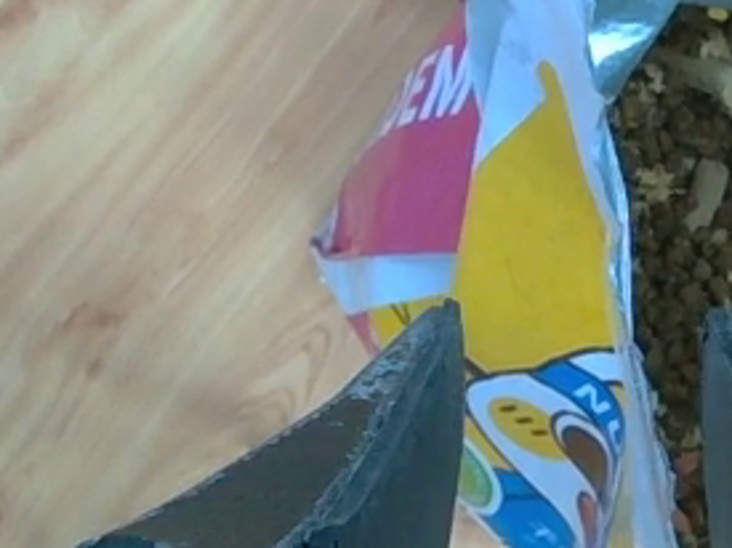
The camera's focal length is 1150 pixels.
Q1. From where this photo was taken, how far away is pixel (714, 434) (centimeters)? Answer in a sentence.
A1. The camera is 12.6 cm from pixel (714, 434).

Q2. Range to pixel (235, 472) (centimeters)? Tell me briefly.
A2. Approximately 9.8 cm.

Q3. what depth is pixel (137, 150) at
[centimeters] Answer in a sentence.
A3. I'd say 50.0 cm.

